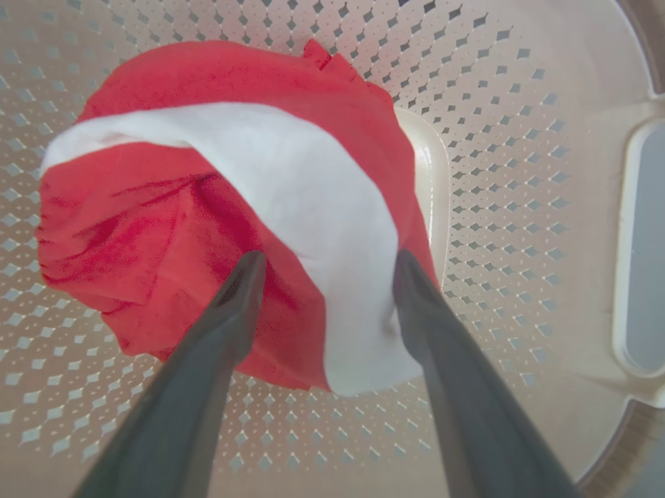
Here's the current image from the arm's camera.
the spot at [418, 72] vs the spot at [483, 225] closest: the spot at [418, 72]
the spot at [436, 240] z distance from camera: 269 millimeters
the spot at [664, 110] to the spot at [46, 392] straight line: 306 millimeters
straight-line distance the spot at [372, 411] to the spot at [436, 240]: 135 millimeters
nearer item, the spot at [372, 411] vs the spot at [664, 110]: the spot at [664, 110]
